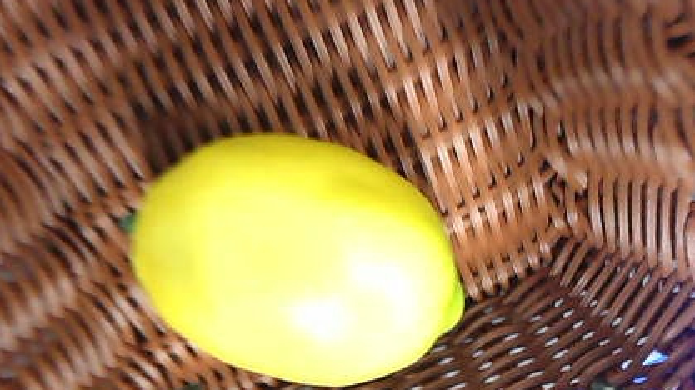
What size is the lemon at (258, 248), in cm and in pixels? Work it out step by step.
Real span ~ 8.2 cm
Edge pixels: (135, 214), (464, 305)
Span in the image = sqrt((464 - 135)**2 + (305 - 214)**2) = 341 px
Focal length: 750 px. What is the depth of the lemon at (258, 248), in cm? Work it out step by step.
Depth = focal length * real span / span in the image = 750 * 8.2 / 341 = 18.0 cm
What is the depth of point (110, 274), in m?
0.214
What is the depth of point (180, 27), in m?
0.200
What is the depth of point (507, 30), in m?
0.206
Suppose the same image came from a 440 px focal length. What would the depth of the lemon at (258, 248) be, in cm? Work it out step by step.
Depth = focal length * real span / span in the image = 440 * 8.2 / 341 = 10.6 cm
